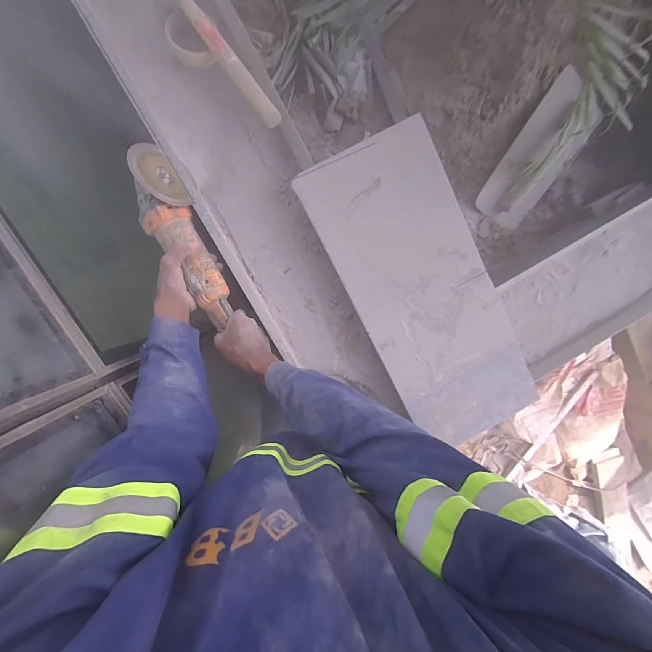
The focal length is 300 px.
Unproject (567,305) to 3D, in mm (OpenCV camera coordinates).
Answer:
(529, -44, 659)

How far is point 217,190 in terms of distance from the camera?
560mm

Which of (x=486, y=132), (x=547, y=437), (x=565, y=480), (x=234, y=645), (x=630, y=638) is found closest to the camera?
(x=630, y=638)

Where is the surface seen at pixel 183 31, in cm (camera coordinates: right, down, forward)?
(-23.0, -47.5, 48.5)

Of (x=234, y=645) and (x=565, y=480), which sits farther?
(x=565, y=480)

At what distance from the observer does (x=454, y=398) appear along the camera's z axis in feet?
1.96

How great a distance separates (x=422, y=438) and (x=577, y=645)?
0.17 metres

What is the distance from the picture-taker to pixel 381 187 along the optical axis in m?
0.53

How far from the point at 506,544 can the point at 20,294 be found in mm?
550

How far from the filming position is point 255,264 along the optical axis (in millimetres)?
584

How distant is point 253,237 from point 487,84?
0.54m

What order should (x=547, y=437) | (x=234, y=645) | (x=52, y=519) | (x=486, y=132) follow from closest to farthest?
(x=234, y=645) < (x=52, y=519) < (x=486, y=132) < (x=547, y=437)

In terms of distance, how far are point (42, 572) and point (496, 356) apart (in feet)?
2.18

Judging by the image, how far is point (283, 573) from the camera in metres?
0.20

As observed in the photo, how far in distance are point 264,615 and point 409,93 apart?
2.689ft

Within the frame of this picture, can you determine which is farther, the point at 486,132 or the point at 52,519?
the point at 486,132

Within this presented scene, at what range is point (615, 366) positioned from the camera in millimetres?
1489

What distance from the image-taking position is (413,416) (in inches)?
23.17

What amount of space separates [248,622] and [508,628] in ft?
0.48

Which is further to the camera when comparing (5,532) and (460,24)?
(460,24)

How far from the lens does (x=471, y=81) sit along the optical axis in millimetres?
579

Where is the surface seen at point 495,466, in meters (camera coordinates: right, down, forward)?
(0.870, 0.725, 1.548)

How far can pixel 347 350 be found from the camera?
62.7cm
